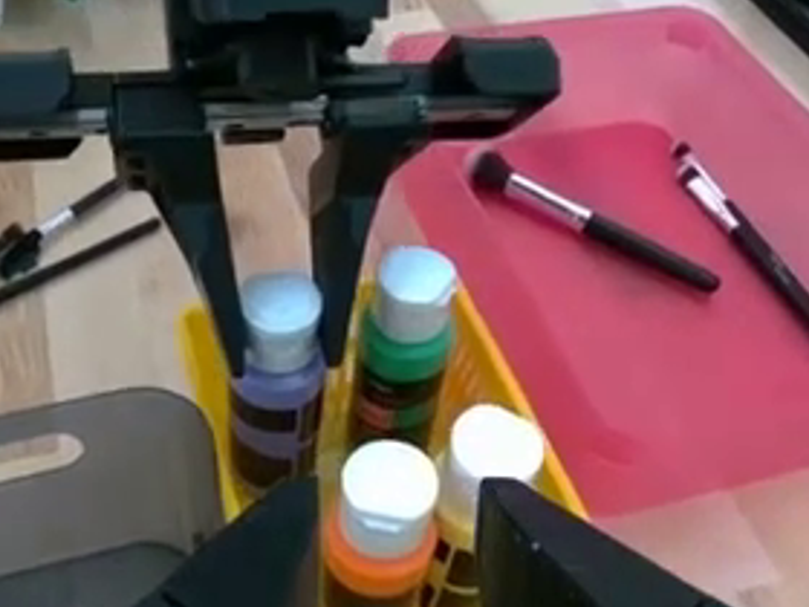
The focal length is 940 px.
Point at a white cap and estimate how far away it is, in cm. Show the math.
Location: (385, 481)
Endpoints: (390, 440), (390, 559)
Size in the image = 559 − 440 = 119 px
Physical size ≈ 3.3 cm
Distance from the camera = focal length × physical size / size in the image = 940 × 3.3 / 119 = 26.1 cm
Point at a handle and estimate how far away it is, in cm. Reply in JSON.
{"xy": [631, 244], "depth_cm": 46.4}
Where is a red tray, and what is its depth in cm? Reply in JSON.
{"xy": [694, 403], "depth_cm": 41.5}
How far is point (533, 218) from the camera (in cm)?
48.7
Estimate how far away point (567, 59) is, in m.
0.508
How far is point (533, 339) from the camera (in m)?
0.358
